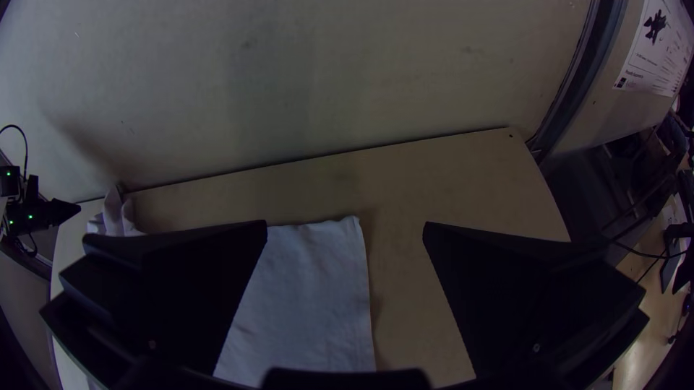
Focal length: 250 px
Distance of the point at (510, 229) from camera < 60 cm? yes
Measure the point at (180, 202) to the point at (510, 229), straight line. around 49.2 cm
If I'm looking through this camera, how far away is the point at (180, 202)? around 34.0 cm
